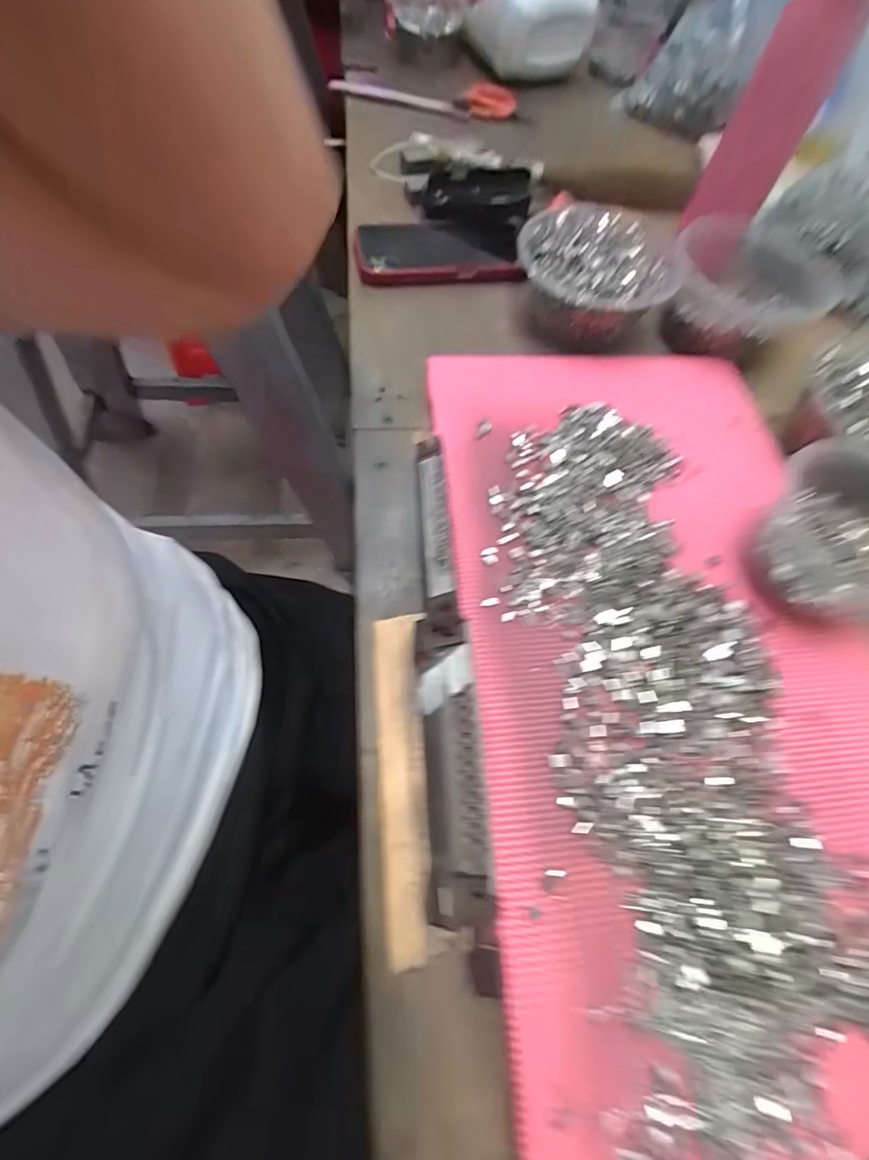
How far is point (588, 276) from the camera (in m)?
0.378
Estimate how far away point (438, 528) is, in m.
0.309
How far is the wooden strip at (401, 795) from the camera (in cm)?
25.7
